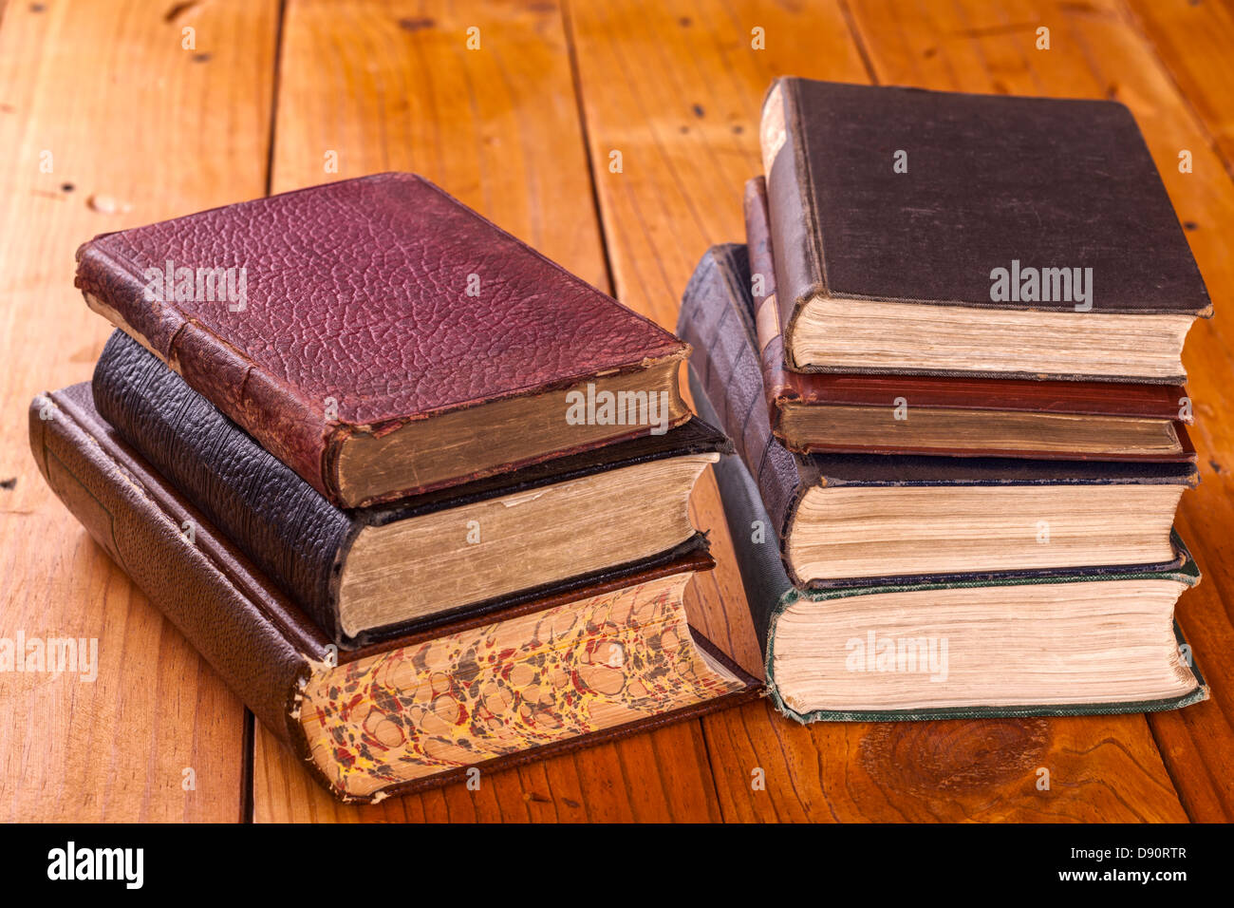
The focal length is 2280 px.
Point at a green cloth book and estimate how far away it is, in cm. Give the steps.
Pixel: (961, 633)
Opposite edges: (749, 603), (1197, 670)
Apparent size = √((1197 − 749)² + (670 − 603)²) = 453 px
Real size ≈ 13.8 cm
Depth = focal length × real size ÷ apparent size = 2280 × 13.8 ÷ 453 = 69.5 cm
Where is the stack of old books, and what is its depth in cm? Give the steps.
Pixel: (391, 481)
Opposite edges: (81, 263), (722, 703)
Apparent size = √((722 − 81)² + (703 − 263)²) = 777 px
Real size ≈ 22.4 cm
Depth = focal length × real size ÷ apparent size = 2280 × 22.4 ÷ 777 = 65.7 cm
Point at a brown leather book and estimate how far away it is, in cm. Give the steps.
Pixel: (410, 674)
Opposite edges: (45, 477), (756, 694)
Apparent size = √((756 − 45)² + (694 − 477)²) = 743 px
Real size ≈ 21.7 cm
Depth = focal length × real size ÷ apparent size = 2280 × 21.7 ÷ 743 = 66.6 cm
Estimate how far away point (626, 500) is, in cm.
65.8
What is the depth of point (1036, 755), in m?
0.680
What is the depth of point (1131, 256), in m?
0.698
